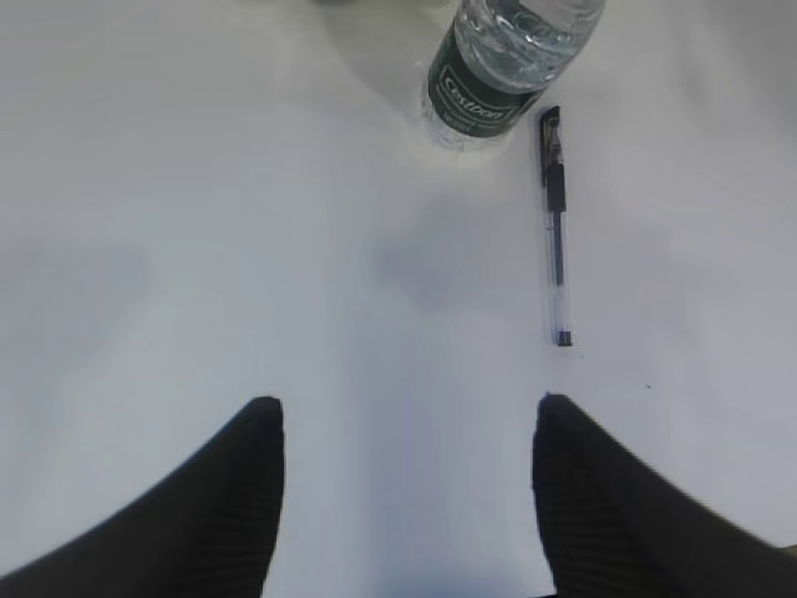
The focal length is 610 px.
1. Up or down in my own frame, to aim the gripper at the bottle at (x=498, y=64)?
up
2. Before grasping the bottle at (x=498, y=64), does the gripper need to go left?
nope
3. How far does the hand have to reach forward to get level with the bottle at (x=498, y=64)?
203 millimeters
